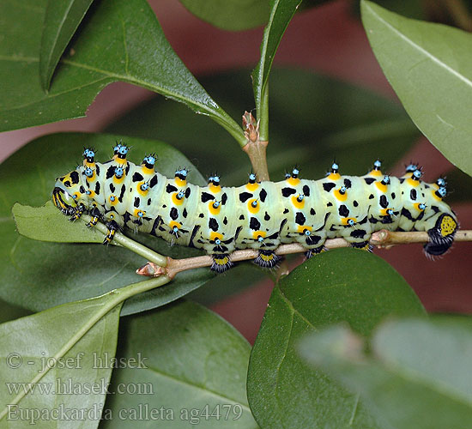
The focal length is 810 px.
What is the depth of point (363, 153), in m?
0.19
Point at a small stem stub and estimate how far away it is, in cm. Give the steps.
Location: (255, 147)
Edges: (246, 111), (263, 180)
Apparent size = √((263 - 246)² + (180 - 111)²) = 71 px
Physical size ≈ 1.2 cm
Depth = focal length × physical size / apparent size = 810 × 1.2 / 71 = 13.7 cm
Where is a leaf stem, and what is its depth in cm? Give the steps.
Location: (130, 244)
Edges: (81, 216), (166, 263)
Apparent size = √((166 - 81)² + (263 - 216)²) = 97 px
Physical size ≈ 1.6 cm
Depth = focal length × physical size / apparent size = 810 × 1.6 / 97 = 13.4 cm
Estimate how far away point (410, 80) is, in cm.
13.1
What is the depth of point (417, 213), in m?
0.16
